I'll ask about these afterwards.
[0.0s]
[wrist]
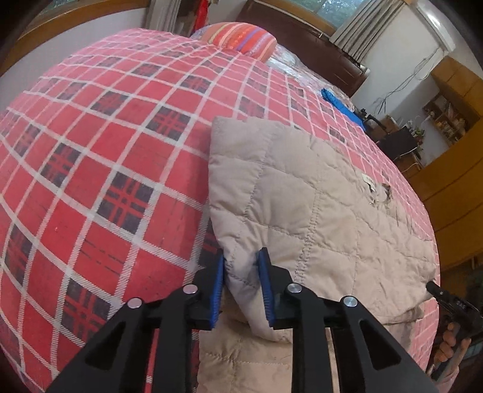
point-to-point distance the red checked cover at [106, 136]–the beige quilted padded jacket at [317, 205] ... 0.206m.
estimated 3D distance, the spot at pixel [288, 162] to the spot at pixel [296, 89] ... 0.295m.
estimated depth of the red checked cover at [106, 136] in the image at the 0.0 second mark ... 0.134m.
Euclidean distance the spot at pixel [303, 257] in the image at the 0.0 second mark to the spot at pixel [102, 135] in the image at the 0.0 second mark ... 0.209m.
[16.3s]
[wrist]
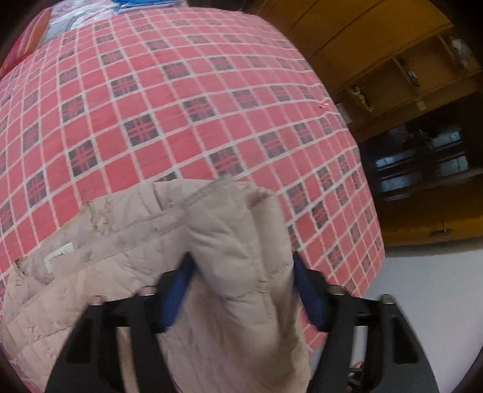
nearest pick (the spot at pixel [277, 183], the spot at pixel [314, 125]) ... The spot at pixel [277, 183].
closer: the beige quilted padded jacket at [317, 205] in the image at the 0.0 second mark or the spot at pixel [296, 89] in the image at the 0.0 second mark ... The beige quilted padded jacket at [317, 205] in the image at the 0.0 second mark.
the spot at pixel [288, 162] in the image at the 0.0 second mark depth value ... 0.162m.
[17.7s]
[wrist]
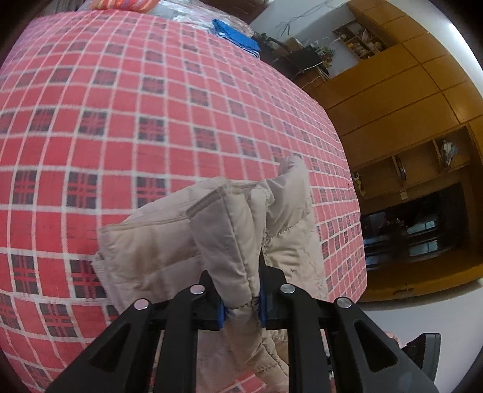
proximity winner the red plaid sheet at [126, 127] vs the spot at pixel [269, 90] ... The red plaid sheet at [126, 127].
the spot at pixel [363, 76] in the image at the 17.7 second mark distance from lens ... 1.252m.
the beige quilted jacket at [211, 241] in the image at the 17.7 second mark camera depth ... 0.076m.
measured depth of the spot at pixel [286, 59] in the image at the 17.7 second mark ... 1.705m.
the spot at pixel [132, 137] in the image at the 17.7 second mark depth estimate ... 0.204m.
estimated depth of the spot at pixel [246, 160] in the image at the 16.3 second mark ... 0.275m.
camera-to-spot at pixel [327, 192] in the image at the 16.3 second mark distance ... 0.346m.
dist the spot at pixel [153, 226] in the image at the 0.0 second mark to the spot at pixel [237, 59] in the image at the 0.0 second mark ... 0.396m.
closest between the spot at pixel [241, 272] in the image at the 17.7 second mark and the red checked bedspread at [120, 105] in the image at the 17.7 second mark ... The spot at pixel [241, 272] in the image at the 17.7 second mark.
